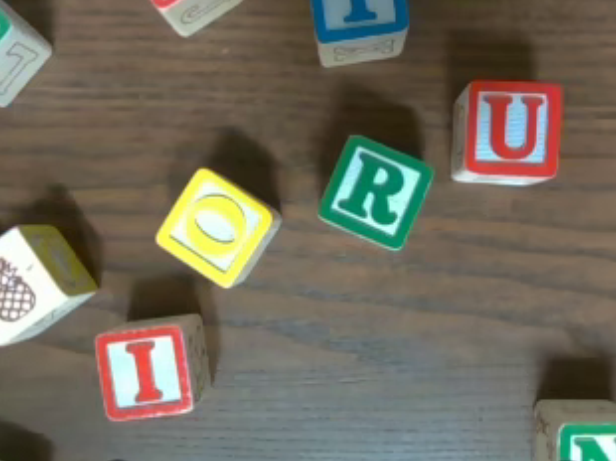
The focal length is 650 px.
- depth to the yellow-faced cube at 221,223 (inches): 8.3
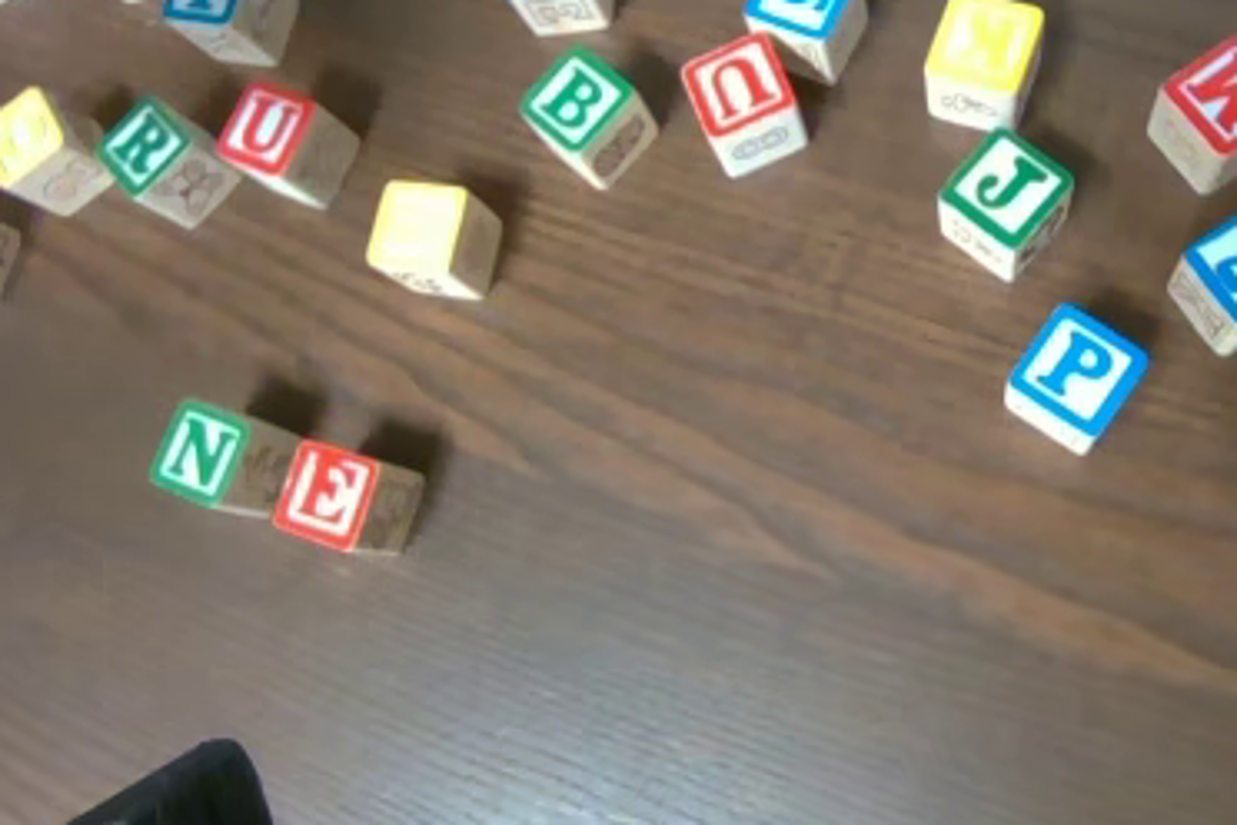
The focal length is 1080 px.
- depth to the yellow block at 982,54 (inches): 13.1
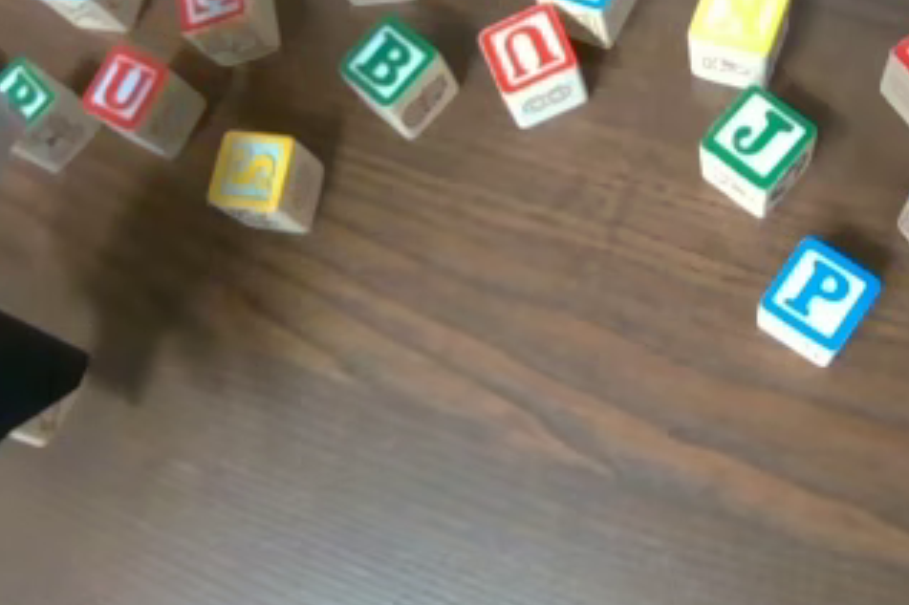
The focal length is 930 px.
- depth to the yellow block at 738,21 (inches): 13.1
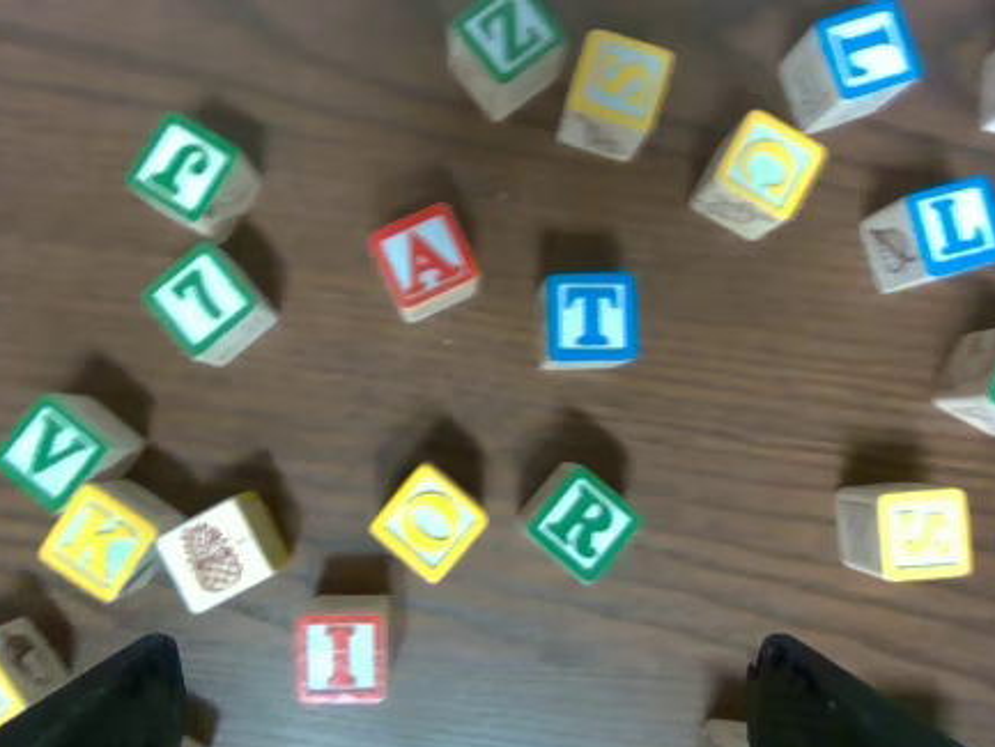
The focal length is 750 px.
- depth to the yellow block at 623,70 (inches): 10.1
